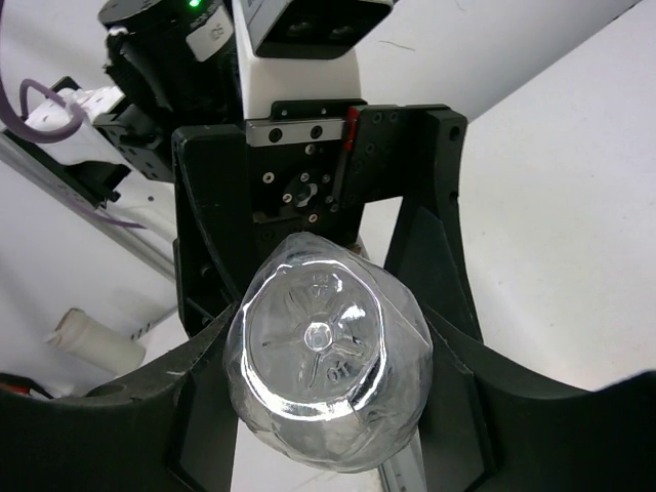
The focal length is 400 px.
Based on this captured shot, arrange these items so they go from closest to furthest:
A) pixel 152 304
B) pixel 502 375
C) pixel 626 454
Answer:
1. pixel 626 454
2. pixel 502 375
3. pixel 152 304

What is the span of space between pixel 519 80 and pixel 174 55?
770mm

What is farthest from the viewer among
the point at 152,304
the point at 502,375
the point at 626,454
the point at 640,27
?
the point at 152,304

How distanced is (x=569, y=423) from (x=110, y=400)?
0.218 ft

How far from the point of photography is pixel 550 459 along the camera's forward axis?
5.3cm

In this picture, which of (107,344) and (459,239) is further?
(107,344)

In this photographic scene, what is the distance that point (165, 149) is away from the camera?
0.247 meters

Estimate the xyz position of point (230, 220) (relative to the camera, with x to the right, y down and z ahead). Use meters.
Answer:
(-0.037, -0.010, 0.146)

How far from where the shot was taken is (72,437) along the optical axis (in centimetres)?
4.8

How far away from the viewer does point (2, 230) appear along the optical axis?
32.37 inches

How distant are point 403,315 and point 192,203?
84mm

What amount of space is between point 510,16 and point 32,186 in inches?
37.21

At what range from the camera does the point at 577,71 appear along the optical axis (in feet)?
2.174

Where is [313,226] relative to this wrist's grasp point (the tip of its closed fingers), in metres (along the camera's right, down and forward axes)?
(-0.008, -0.035, 0.051)

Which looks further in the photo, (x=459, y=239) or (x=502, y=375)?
(x=459, y=239)

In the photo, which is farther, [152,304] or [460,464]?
[152,304]

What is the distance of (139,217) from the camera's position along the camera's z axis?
1.582 ft

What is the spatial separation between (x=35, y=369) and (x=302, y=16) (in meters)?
1.290

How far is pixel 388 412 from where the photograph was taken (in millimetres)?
92

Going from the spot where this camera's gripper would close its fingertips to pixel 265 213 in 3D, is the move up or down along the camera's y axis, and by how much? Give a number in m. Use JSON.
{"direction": "up", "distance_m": 0.039}

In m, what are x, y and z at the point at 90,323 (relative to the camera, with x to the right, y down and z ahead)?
(-0.519, 0.160, 0.855)

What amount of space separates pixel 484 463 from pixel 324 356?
42mm

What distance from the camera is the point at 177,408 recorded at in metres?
0.073

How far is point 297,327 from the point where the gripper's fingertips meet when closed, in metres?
0.047

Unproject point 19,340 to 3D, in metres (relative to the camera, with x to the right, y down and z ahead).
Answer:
(-0.790, 0.232, 1.006)

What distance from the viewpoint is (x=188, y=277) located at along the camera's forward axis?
163 mm

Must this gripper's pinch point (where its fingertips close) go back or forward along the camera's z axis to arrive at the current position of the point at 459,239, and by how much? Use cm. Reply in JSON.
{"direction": "forward", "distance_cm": 5.6}
